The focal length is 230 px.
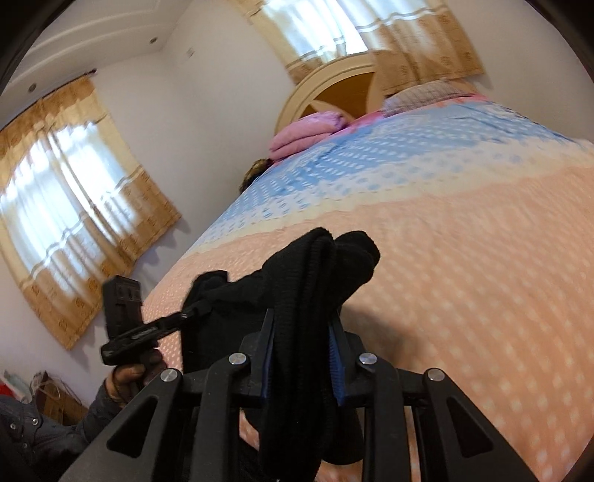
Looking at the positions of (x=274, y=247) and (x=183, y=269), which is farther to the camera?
(x=183, y=269)

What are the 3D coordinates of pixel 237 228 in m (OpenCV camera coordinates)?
(-0.222, -0.095, 0.799)

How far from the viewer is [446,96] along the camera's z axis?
0.904 m

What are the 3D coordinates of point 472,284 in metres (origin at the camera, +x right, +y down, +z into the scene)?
(0.161, 0.028, 0.166)

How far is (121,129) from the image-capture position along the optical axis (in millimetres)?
1287

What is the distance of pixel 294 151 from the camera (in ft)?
4.906

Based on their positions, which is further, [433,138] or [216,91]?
[216,91]

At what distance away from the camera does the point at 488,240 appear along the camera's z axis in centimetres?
19.0

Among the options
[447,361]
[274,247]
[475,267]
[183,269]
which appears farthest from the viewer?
[183,269]

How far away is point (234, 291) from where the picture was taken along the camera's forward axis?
21.5 cm

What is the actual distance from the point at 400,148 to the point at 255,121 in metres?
1.792

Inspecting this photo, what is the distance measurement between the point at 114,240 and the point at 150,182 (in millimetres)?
589

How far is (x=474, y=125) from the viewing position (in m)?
0.467

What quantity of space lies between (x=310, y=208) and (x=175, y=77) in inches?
99.91

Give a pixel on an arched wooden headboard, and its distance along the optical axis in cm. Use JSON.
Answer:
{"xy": [334, 89], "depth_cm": 142.2}

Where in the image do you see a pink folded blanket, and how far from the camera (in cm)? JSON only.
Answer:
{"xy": [308, 135], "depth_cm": 141.4}

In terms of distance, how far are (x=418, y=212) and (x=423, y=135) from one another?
47.8 centimetres

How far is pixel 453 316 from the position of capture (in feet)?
0.517

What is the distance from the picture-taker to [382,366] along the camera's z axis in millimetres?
70
